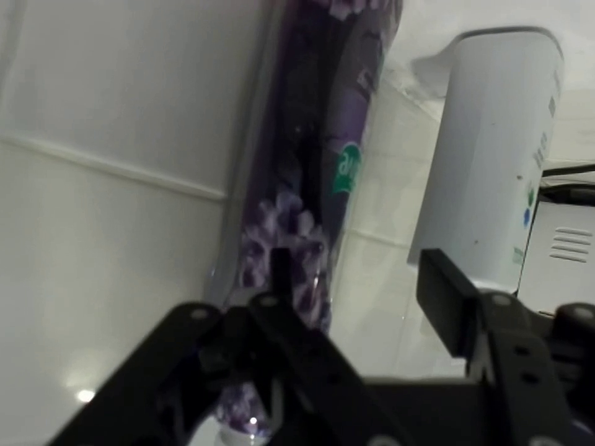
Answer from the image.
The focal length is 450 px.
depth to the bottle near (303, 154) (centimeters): 19.0
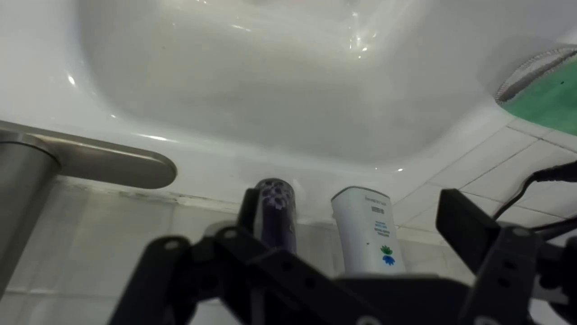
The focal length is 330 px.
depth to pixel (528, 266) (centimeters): 9.1
